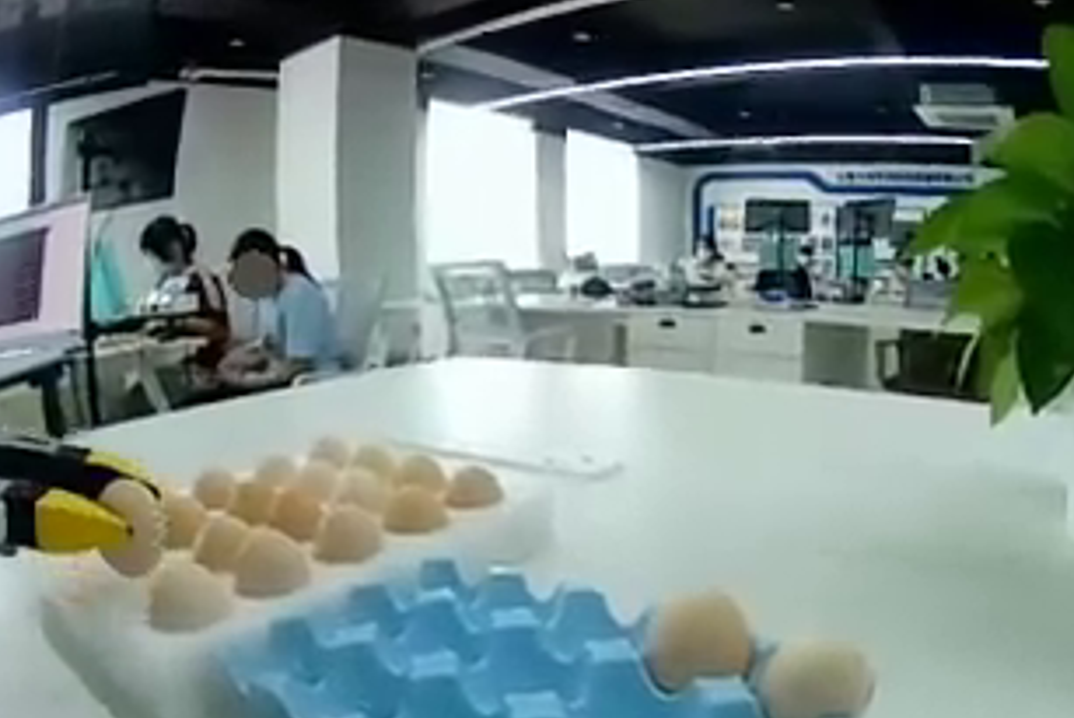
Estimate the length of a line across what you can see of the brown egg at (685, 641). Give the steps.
Actual size ~ 3.9 cm
Endpoints: (646, 651), (745, 627)
Size in pixels = sqrt((745 - 646)**2 + (651 - 627)**2) = 102 px
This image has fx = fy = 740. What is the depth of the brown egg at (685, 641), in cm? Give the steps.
Distance from the camera = focal length * actual size / size in pixels = 740 * 3.9 / 102 = 28.3 cm
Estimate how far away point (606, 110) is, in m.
5.40
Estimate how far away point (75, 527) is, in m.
0.28
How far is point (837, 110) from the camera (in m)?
5.37
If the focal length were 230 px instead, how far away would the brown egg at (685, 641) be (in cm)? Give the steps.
Distance from the camera = focal length * actual size / size in pixels = 230 * 3.9 / 102 = 8.8 cm
